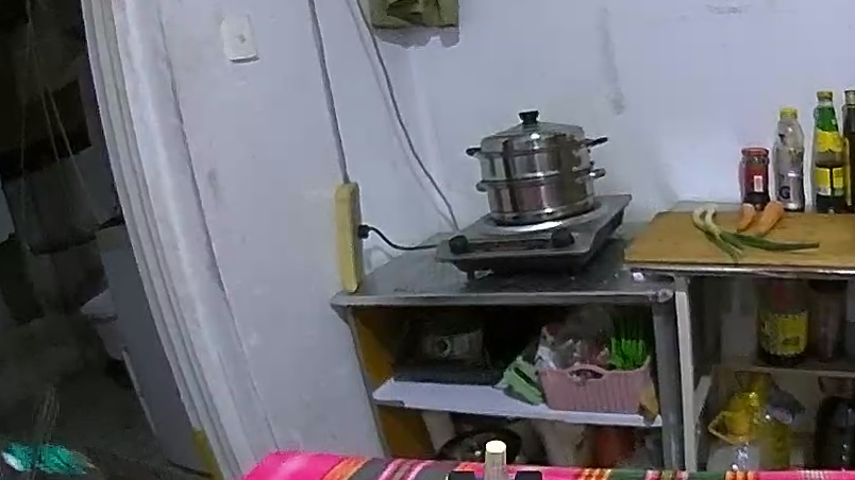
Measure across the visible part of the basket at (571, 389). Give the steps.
Physical span ≈ 21.4 cm
Opposite edges: (544, 394), (649, 386)
Span in the image = sqrt((649 - 544)^2 + (394 - 386)^2) = 105 px
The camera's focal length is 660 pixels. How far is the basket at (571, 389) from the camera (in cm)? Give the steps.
Depth = focal length * physical span / span in the image = 660 * 21.4 / 105 = 134.5 cm
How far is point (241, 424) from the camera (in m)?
1.275
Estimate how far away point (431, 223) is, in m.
1.720
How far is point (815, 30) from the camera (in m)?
1.195
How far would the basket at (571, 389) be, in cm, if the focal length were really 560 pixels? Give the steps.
Depth = focal length * physical span / span in the image = 560 * 21.4 / 105 = 114.1 cm
